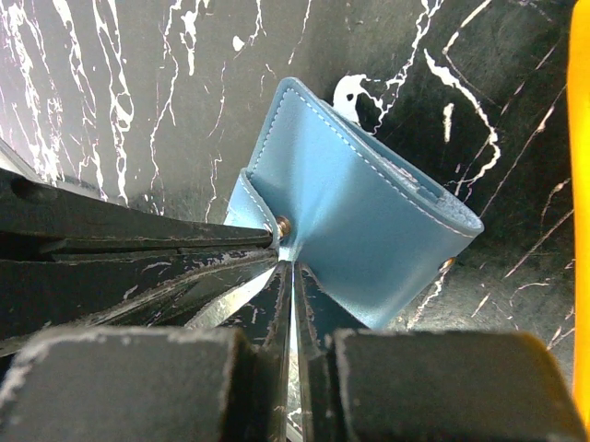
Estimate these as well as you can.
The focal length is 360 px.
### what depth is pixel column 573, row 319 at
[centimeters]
Approximately 10.5 centimeters

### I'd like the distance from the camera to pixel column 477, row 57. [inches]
Approximately 3.8 inches

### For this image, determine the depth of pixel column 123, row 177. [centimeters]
Approximately 25.0 centimeters

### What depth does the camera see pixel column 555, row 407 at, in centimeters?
Approximately 3.1 centimeters

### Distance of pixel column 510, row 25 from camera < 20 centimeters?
Yes

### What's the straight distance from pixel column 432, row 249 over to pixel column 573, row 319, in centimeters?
Approximately 4.6 centimeters

